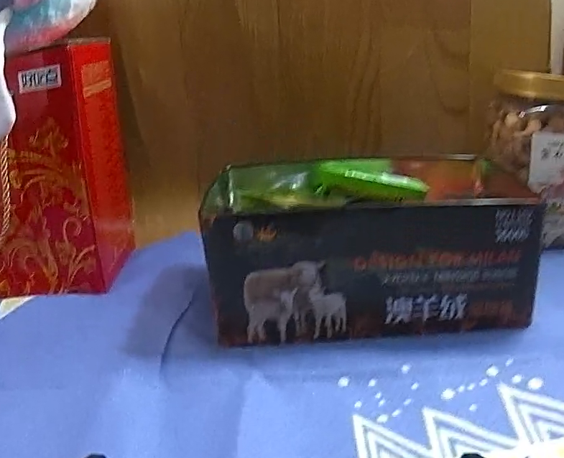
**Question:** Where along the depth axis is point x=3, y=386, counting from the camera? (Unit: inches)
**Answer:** Around 11.1 in

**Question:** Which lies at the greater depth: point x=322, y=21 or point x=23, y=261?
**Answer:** Point x=322, y=21

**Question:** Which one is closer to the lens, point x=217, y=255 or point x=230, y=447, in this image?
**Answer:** Point x=230, y=447

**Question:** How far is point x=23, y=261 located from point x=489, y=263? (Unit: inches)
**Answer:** Around 13.3 in

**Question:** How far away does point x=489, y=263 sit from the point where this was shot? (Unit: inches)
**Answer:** Around 11.6 in

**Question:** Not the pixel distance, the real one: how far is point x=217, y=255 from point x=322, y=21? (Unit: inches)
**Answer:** Around 10.5 in

